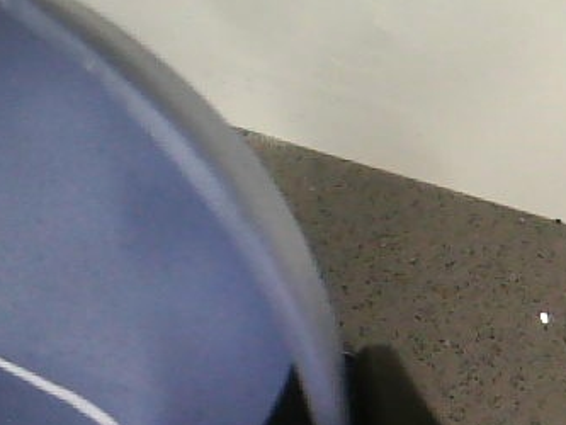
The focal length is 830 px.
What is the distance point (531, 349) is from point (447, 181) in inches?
3.89

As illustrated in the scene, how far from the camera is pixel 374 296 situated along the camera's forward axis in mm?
409

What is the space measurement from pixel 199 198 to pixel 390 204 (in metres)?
0.32

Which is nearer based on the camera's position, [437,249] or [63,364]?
[63,364]

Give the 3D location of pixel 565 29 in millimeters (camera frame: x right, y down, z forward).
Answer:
(117, -76, 337)

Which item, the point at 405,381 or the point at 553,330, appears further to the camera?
the point at 553,330

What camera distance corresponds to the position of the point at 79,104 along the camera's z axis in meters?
0.13

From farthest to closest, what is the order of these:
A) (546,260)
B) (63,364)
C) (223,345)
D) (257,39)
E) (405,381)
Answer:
(546,260)
(257,39)
(63,364)
(223,345)
(405,381)

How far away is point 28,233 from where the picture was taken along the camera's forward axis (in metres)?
0.15

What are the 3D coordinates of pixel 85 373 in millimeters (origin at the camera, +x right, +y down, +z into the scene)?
(-35, 29, 155)

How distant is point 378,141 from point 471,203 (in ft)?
0.21

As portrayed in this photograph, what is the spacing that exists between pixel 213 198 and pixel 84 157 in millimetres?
29

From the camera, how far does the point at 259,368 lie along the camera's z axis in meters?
0.13

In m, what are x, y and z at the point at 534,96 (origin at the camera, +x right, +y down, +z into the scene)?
(0.117, -0.054, 0.377)

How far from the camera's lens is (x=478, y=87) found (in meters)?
0.38

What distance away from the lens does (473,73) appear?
1.216ft

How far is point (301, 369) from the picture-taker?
0.10 metres

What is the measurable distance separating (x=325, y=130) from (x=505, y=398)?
16.0 cm

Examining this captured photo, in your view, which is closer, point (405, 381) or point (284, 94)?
point (405, 381)

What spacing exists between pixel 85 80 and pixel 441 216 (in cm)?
33.2

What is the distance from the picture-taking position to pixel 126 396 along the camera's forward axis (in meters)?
0.15

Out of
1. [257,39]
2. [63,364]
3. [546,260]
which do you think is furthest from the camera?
[546,260]

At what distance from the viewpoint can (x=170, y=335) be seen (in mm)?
144
